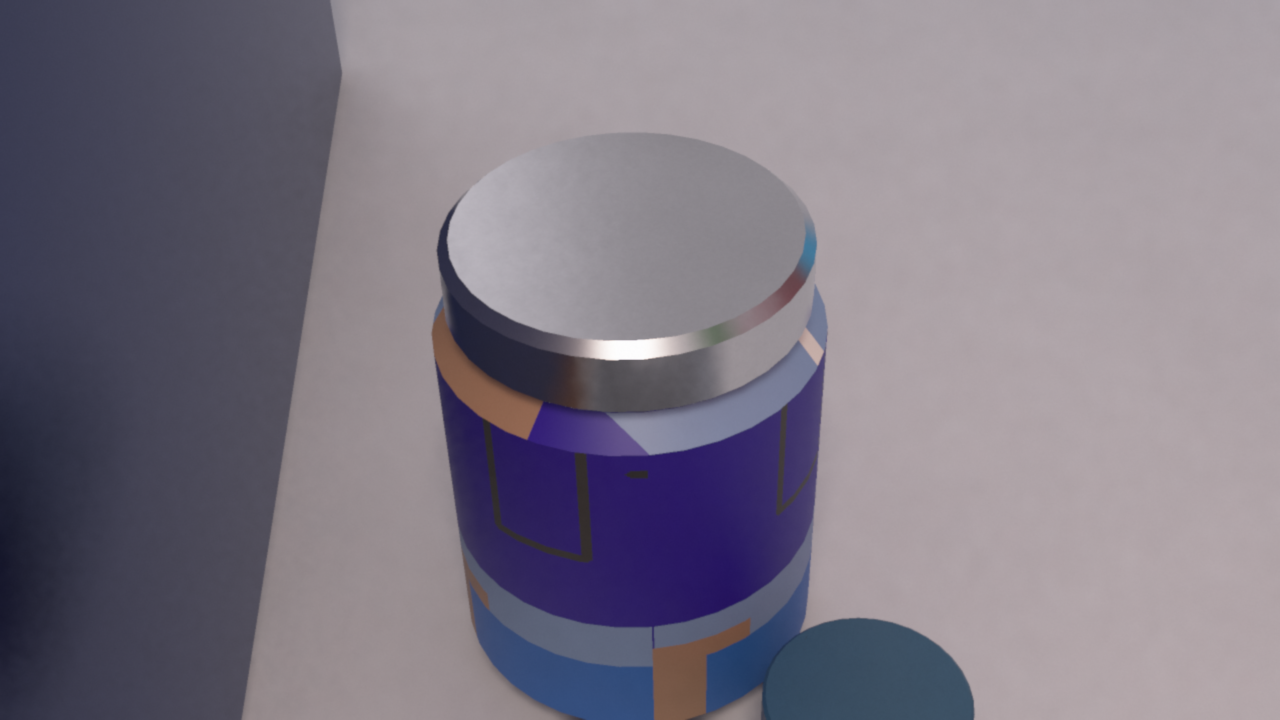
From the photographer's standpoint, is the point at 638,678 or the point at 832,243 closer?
the point at 638,678

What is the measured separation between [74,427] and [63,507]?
12 mm

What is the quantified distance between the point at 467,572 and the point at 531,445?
0.189ft

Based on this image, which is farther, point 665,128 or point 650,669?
point 665,128

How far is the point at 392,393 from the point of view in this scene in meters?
0.378

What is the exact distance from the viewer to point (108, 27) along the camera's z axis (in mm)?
242

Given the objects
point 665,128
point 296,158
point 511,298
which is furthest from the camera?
point 665,128

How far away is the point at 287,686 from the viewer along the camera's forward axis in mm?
311

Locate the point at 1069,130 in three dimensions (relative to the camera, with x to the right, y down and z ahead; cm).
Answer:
(12.9, -6.9, 46.3)

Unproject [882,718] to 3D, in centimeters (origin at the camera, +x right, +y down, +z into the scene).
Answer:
(4.2, 6.2, 26.8)

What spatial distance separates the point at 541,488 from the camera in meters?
0.258

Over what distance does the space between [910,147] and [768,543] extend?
0.701ft

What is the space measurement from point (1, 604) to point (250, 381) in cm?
14.8

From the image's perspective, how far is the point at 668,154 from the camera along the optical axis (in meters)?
0.279

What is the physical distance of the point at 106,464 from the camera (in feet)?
0.747

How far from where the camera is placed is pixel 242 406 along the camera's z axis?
1.053 feet

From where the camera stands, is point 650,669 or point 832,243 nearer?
point 650,669

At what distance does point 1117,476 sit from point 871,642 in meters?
0.100

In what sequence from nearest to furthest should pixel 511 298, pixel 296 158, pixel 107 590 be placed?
pixel 107 590, pixel 511 298, pixel 296 158

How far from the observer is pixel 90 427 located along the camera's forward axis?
22.1 centimetres

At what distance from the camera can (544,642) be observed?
0.936 feet

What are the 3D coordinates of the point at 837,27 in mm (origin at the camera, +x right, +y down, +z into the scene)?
(66, -111, 515)

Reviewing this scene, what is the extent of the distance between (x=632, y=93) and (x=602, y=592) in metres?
0.248
